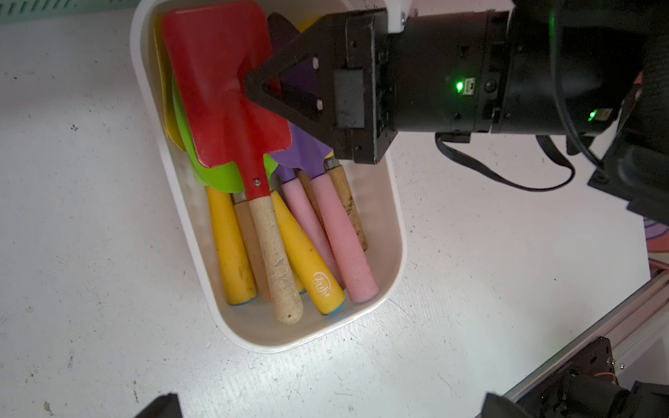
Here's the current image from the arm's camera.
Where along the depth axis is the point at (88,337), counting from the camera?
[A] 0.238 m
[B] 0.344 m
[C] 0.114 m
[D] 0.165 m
[A]
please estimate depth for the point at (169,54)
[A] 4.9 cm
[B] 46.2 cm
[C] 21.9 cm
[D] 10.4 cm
[C]
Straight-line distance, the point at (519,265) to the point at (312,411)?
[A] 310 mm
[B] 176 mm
[A]
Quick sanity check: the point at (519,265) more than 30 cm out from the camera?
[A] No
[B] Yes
[B]
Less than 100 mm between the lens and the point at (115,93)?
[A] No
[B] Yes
[A]
